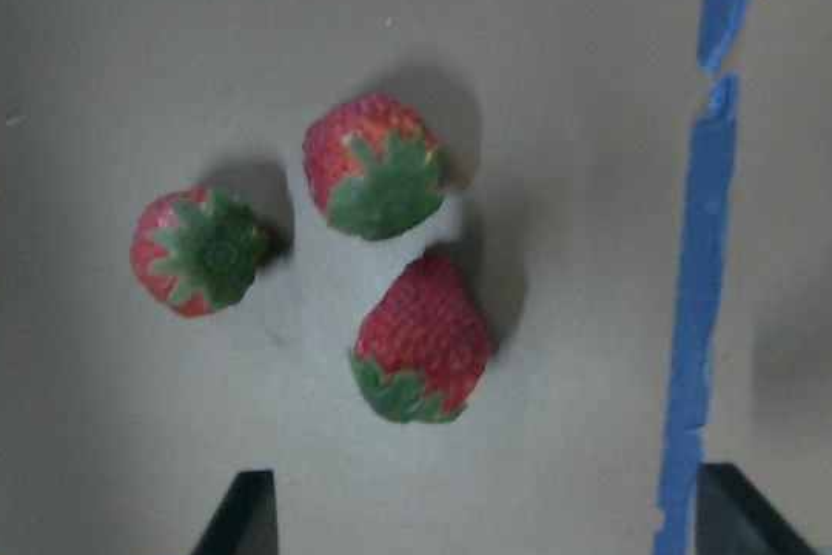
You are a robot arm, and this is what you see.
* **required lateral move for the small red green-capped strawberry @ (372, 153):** Left
